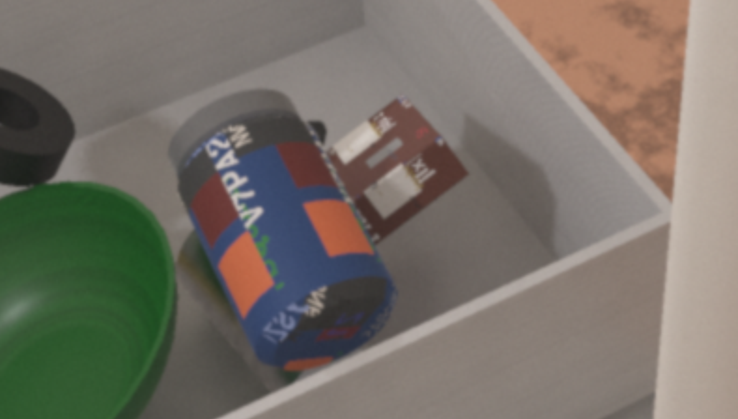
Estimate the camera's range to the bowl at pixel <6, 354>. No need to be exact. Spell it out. thirty-five inches
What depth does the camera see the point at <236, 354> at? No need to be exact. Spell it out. thirty-six inches
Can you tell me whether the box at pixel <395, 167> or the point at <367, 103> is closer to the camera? the box at pixel <395, 167>
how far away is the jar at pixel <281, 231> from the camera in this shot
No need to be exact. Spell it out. thirty-one inches
